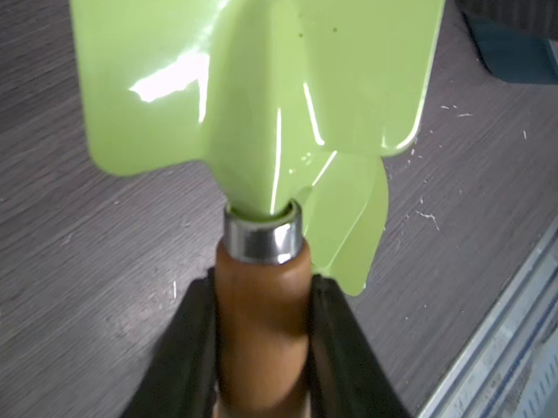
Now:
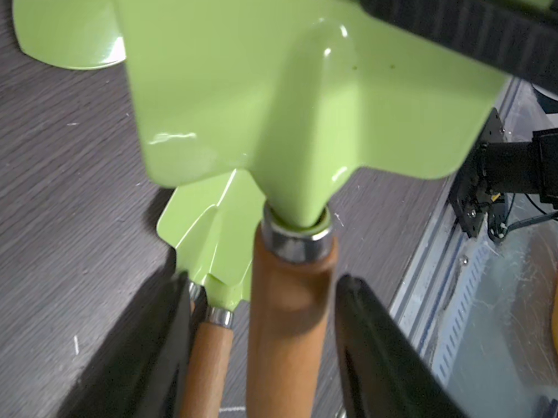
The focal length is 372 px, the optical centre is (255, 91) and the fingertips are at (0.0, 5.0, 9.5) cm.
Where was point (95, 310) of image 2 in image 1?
[193, 261]
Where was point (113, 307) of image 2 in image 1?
[208, 263]
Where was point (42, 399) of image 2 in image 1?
[143, 330]
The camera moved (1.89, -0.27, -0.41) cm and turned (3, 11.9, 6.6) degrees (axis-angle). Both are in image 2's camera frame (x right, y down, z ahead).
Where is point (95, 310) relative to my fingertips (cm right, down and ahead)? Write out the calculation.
Same point in image 1: (193, 261)
Lens distortion: small
Corrected for the turn = (193, 261) rotated by (-3, -11.9, -6.6) degrees = (130, 306)
Disparity in x = 130 - 95 = 35 px
Pixels from centre = 130 - 255 = -125 px
Depth = (focal length * move right - pixels from centre * move ahead) / disparity = (372 * 1.89 - (-125) * (-0.41)) / 35 = (703.08 - 51.25) / 35 = 651.83 / 35 = 18.6 cm
Right of the camera: about -8.0 cm
Down from the camera: about 10.3 cm
From the fingertips = (right, down, depth) - fingertips = (-8.0, 10.3, 18.6) - (0.0, 5.0, 9.5) = (-8.0, 5.3, 9.1) cm
If I closed now, would that point be between the fingertips? no
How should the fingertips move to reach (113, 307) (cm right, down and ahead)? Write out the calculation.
Same point in image 1: (208, 263)
Lens distortion: small
Corrected for the turn = (208, 263) rotated by (-3, -11.9, -6.6) degrees = (147, 305)
Disparity in x = 147 - 113 = 34 px
Pixels from centre = 147 - 255 = -108 px
Depth = (focal length * move right - pixels from centre * move ahead) / disparity = (372 * 1.89 - (-108) * (-0.41)) / 34 = (703.08 - 44.28) / 34 = 658.8 / 34 = 19.4 cm
Right of the camera: about -7.4 cm
Down from the camera: about 10.6 cm
From the fingertips = (right, down, depth) - fingertips = (-7.4, 10.6, 19.4) - (0.0, 5.0, 9.5) = (-7.4, 5.6, 9.9) cm
If I closed now, would that point be between the fingertips? no
